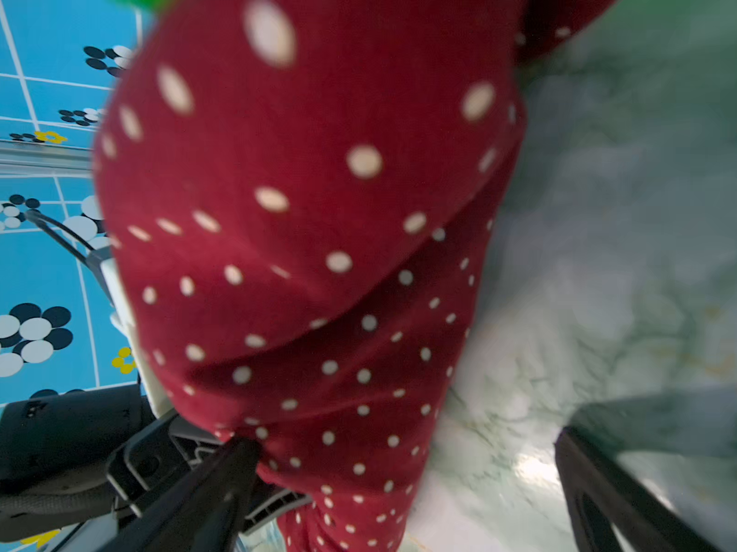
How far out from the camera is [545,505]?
0.330 ft

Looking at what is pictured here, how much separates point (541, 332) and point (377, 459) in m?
0.065

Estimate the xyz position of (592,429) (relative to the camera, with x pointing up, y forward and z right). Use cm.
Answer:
(-4.3, 8.7, 6.7)

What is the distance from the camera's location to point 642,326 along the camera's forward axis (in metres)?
0.075

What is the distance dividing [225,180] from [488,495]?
0.136 m

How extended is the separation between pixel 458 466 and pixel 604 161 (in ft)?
0.393

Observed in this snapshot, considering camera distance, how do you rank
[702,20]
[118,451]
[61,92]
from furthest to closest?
1. [61,92]
2. [118,451]
3. [702,20]

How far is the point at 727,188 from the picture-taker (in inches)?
2.39

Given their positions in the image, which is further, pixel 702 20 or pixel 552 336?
pixel 552 336

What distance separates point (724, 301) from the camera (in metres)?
0.063

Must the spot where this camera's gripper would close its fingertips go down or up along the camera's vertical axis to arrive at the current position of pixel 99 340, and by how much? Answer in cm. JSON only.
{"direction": "down", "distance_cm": 6.4}

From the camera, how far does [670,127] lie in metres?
0.067

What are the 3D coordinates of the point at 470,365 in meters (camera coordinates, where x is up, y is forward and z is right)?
(-0.033, 0.120, 0.041)

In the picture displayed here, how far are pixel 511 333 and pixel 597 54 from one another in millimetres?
81

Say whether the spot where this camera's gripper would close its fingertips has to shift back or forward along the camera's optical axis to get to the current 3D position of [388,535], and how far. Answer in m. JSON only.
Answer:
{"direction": "forward", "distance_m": 0.026}

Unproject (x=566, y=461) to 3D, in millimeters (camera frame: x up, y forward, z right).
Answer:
(-48, 81, 55)

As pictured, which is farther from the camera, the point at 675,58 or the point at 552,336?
the point at 552,336

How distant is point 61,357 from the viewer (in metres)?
0.603

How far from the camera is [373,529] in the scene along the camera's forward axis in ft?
0.377

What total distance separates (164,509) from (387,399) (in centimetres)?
5.7

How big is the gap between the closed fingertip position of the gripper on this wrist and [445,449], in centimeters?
5.1

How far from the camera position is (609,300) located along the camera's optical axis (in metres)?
0.081

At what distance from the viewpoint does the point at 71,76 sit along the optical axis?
48.3 centimetres

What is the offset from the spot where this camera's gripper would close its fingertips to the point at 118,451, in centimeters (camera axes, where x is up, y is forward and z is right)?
(-2.7, 6.0, -12.4)

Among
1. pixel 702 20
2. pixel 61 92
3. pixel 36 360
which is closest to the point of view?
pixel 702 20

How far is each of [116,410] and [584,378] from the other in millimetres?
266

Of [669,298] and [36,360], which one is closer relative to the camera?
[669,298]
